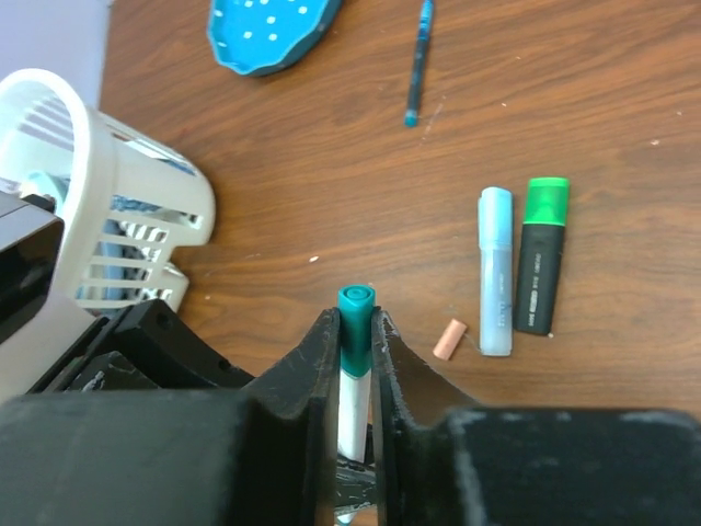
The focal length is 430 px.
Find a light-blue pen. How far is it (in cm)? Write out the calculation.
Position in the image: (495, 207)
Edges: (495, 187), (495, 355)
Apparent span = 355 - 187 = 168 px
Real span: about 11.6 cm
Distance = focal length * real span / apparent span = 430 * 11.6 / 168 = 29.7 cm
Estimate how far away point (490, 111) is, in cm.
33.3
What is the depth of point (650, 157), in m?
0.272
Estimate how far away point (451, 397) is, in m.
0.077
